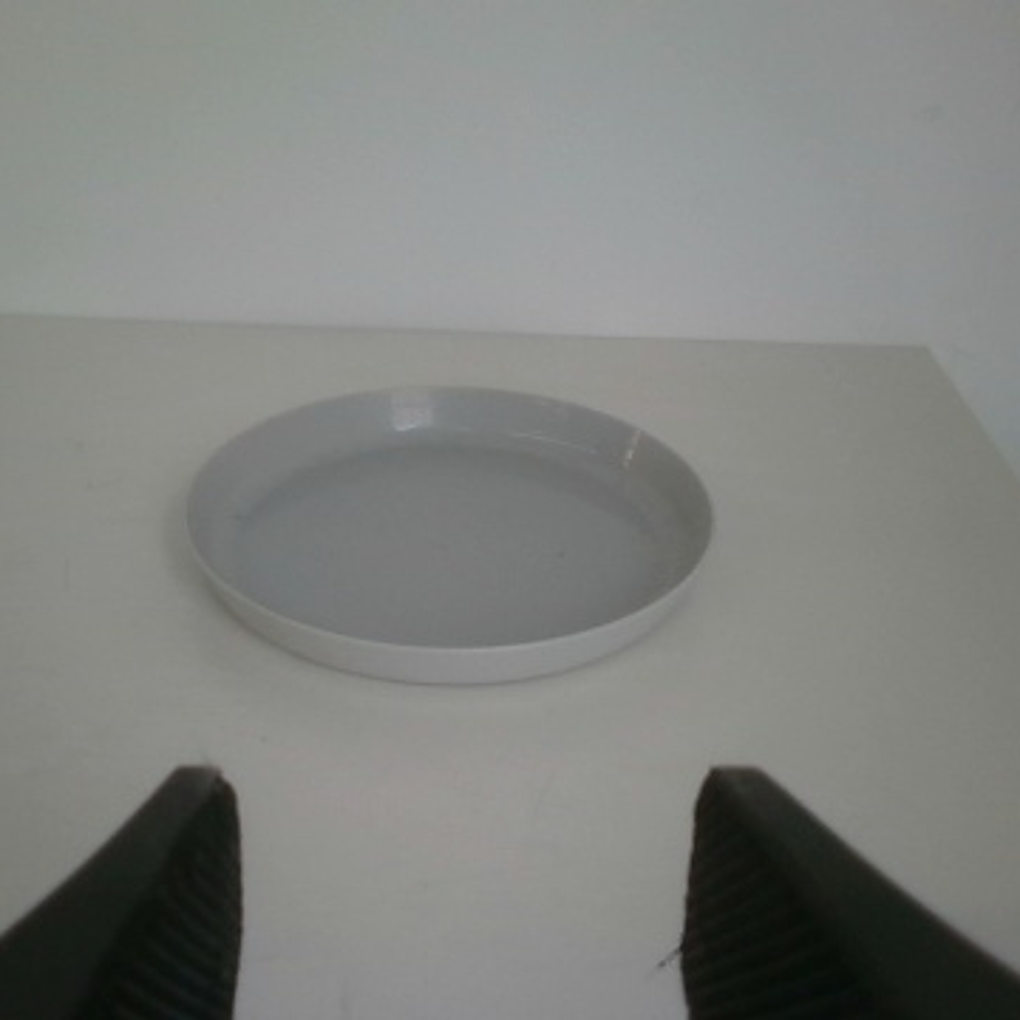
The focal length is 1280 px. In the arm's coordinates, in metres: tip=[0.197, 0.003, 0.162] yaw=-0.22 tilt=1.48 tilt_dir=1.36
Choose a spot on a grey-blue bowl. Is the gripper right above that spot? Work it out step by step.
Grey-blue bowl: at (451, 531)
Going straight down, the gripper lands: below the image
Gap right in the image: about 0.006 m
Gap up in the image: about 0.328 m
Image right, in the arm's axes = (cos(yaw), sin(yaw)) = (cos(-0.22), sin(-0.22)) = (0.976, -0.218)
Image up, in the arm's axes = (-sin(yaw), cos(yaw)) = (0.218, 0.976)
Move = gap right * image right + gap up * image up = 0.006 * (0.976, -0.218) + 0.328 * (0.218, 0.976) = (0.077, 0.319) m
Goal = tip + move = (0.197, 0.003) + (0.077, 0.319) = (0.274, 0.322) m
Distance to move = sqrt(0.077^2 + 0.319^2) = 0.328 m
Lined up (within 0.02 m)? 0.328 >= 0.02, so no
